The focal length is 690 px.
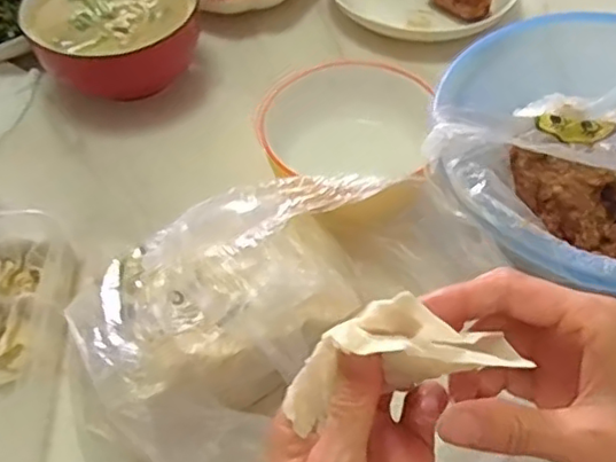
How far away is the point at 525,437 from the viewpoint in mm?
243

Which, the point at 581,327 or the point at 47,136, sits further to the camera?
the point at 47,136

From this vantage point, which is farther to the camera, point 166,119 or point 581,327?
point 166,119

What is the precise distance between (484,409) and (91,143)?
402 mm

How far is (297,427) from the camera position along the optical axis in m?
0.275

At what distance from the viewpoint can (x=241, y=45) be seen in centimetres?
61.3

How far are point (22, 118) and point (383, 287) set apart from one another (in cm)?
30.8

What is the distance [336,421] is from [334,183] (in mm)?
184

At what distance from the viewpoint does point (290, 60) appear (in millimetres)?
604

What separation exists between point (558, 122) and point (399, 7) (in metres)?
0.228

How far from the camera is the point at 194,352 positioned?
346 millimetres

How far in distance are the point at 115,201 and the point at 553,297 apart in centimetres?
34.2

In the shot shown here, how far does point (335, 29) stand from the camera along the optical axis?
621 millimetres

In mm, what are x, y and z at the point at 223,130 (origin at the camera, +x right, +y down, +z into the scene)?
(-64, -80, 564)

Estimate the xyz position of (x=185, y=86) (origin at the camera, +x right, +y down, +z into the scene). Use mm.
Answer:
(-97, -119, 591)

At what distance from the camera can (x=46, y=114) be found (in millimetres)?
565

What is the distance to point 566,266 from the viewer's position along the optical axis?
0.357 metres

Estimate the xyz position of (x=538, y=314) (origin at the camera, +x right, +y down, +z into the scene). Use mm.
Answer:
(94, 34, 268)

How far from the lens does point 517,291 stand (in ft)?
0.895

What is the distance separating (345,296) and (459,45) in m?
0.303
